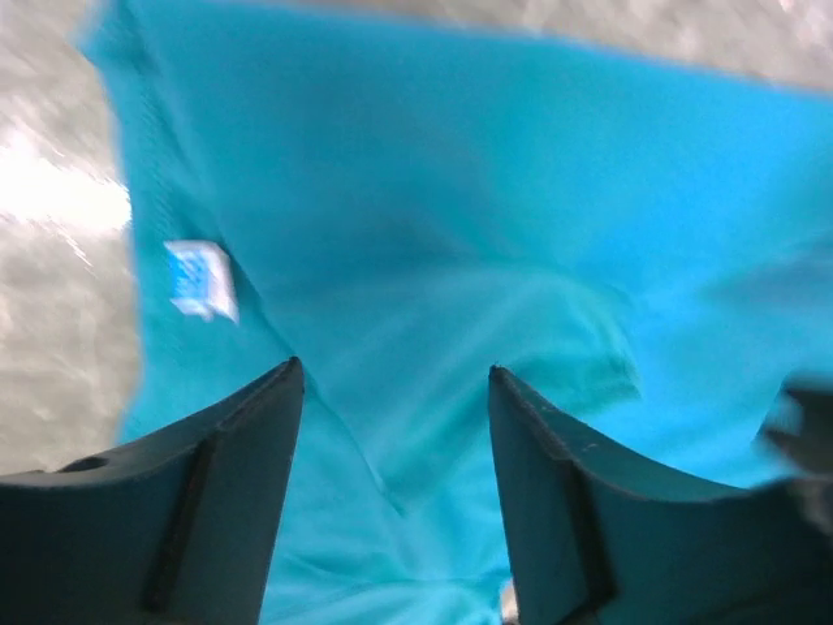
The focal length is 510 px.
| the small white label at 201,267 breadth | 0.8 in |
